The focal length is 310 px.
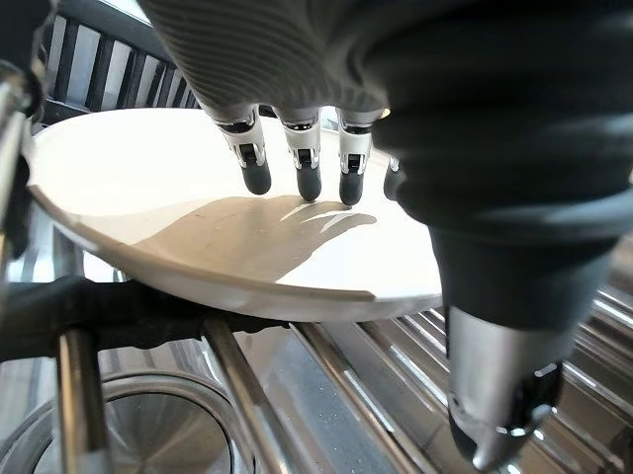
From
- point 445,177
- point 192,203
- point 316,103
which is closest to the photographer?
point 445,177

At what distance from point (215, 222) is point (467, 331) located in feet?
0.43

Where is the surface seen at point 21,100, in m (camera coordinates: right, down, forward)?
(-0.117, -0.060, 0.118)

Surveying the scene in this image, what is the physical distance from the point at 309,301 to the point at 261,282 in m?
0.02

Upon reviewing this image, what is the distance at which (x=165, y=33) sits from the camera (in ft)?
0.24

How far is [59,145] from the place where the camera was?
156 mm

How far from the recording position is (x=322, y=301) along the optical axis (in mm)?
103

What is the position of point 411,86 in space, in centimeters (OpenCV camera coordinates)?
(1.6, -2.9, 5.4)

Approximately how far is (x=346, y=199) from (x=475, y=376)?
0.463ft

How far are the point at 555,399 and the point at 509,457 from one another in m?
0.02

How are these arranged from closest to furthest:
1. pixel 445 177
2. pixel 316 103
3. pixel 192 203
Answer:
pixel 445 177 < pixel 316 103 < pixel 192 203

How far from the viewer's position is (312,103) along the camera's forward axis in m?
0.09

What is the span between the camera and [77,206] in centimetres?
12.8

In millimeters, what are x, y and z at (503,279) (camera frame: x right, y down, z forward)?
(36, 5, 61)

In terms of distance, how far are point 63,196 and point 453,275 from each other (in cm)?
15.3

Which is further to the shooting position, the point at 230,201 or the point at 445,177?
the point at 230,201

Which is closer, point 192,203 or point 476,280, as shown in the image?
point 476,280

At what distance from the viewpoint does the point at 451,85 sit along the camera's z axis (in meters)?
0.05

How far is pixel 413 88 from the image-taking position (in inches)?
2.15

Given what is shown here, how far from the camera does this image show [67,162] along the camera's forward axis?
152 mm

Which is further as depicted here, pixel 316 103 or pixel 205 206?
pixel 205 206

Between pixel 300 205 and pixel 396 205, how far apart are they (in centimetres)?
6.7

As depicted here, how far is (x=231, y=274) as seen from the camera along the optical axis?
0.10 m
